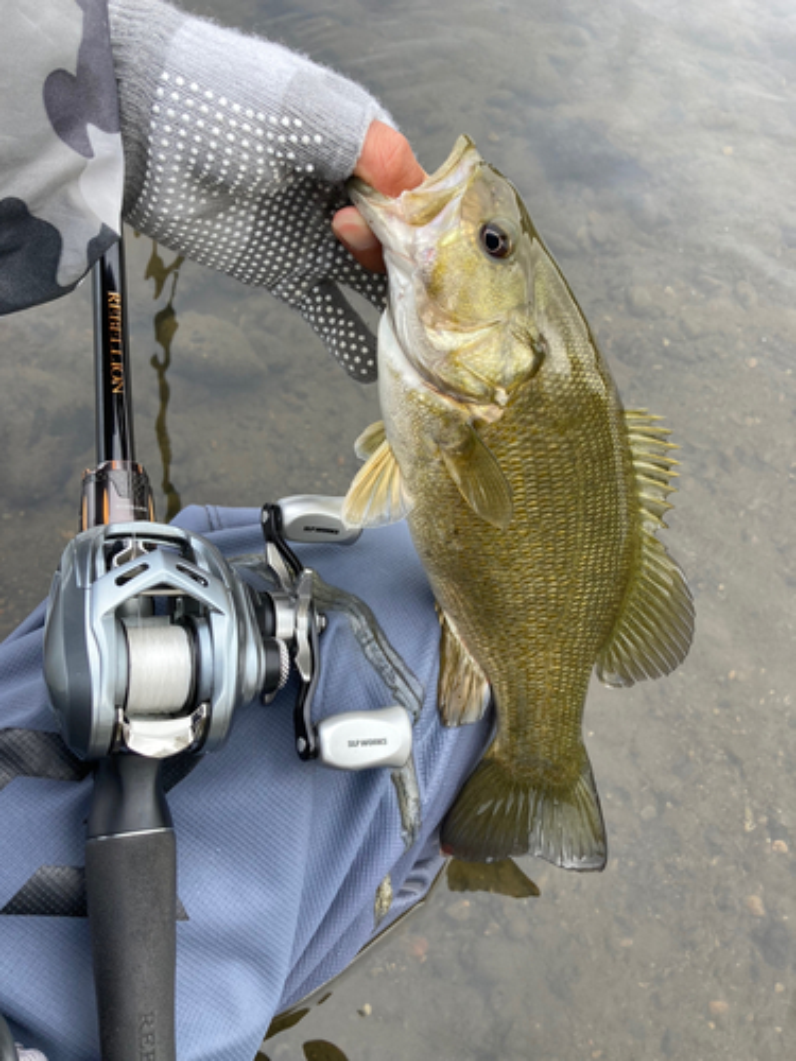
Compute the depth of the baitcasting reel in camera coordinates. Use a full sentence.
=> Relative to the camera, the baitcasting reel sits at a depth of 13.9 inches.
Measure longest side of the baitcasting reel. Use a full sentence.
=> At its longest, the baitcasting reel measures roughly 4.3 inches.
